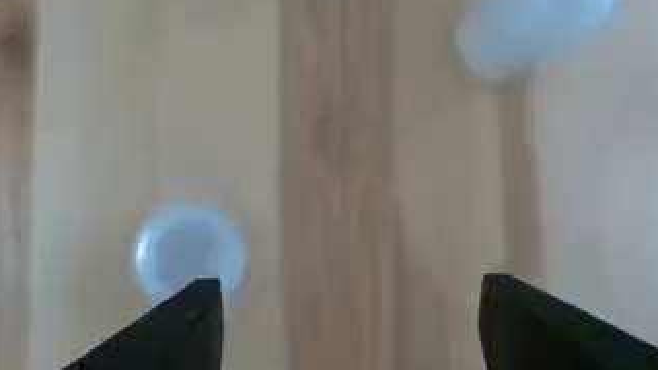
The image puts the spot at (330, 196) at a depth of 9.9 in.
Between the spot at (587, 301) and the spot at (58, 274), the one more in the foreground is the spot at (58, 274).
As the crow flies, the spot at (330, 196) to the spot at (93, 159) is 3.4 in.
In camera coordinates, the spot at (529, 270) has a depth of 10.6 in.
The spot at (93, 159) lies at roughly 9.2 in from the camera.
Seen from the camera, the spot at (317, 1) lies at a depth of 10.3 in.
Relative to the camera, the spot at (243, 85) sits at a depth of 9.8 in.
